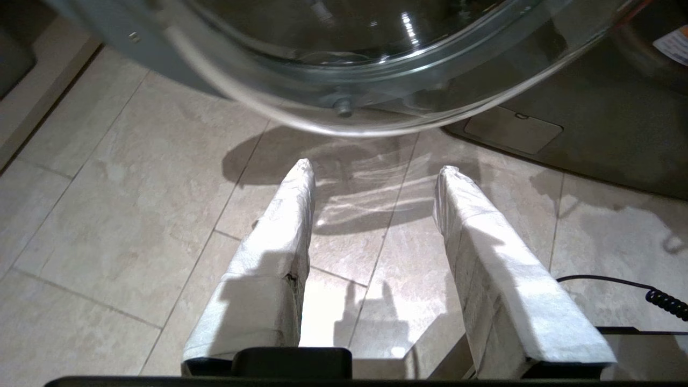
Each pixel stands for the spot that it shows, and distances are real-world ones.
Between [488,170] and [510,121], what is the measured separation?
131 millimetres

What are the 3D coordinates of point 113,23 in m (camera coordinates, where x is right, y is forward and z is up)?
(-0.195, 0.306, 0.147)

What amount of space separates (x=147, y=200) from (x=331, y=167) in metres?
0.409

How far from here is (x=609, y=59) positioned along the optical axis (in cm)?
51.6

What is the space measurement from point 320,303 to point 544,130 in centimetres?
55.4

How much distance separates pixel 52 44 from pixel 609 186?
1343 millimetres

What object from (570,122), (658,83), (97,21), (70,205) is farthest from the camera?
(70,205)

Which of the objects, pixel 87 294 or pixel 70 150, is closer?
pixel 87 294

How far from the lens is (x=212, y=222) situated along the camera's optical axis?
75.6cm

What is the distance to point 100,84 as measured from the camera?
0.880 meters

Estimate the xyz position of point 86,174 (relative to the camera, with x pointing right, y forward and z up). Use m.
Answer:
(-0.570, 0.798, 0.046)

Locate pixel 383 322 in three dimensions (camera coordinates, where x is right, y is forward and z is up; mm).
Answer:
(82, 682, -245)

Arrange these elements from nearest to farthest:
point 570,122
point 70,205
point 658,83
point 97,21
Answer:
point 97,21
point 658,83
point 570,122
point 70,205

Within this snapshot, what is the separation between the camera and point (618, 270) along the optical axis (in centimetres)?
71.4

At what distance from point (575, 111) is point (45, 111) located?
112.7cm

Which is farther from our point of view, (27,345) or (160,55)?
(27,345)

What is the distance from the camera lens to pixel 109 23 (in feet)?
1.002

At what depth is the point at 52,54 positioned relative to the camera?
86.0cm

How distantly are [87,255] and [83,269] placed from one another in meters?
0.029

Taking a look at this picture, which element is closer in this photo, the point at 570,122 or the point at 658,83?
the point at 658,83

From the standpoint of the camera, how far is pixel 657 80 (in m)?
0.516

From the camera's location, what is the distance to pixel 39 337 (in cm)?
68.4

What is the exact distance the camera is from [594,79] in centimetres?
55.4
